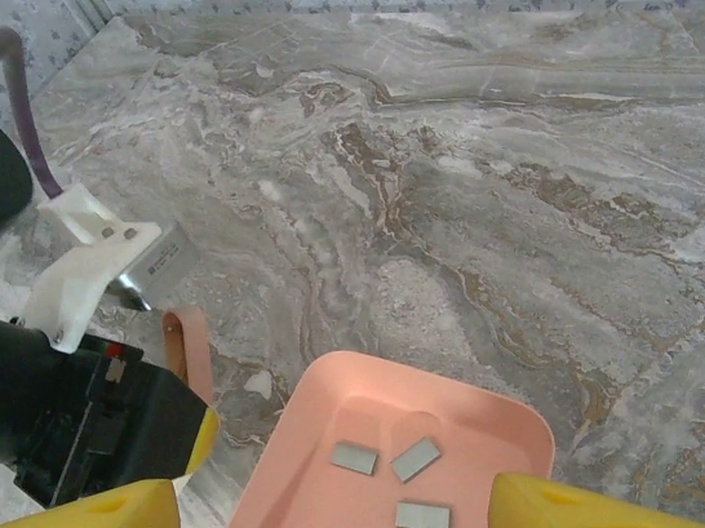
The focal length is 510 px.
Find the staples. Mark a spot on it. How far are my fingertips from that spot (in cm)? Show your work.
Where the fingertips would meet: at (334, 501), depth ≈ 9.3 cm
Staples: at (411, 518), depth ≈ 25.9 cm
Forward = object depth - fingertip depth = 25.9 - 9.3 = 16.6 cm
Right of the fingertips ≈ 4.2 cm
Down from the fingertips ≈ 7.2 cm
Straight-line distance = √(forward² + right² + down²) = √(16.6² + 4.2² + 7.2²) = 18.6 cm
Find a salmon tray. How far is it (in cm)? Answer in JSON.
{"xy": [482, 446], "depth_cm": 27.2}
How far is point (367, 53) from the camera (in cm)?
49.4
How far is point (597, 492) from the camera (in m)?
0.247
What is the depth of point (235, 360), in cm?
35.0
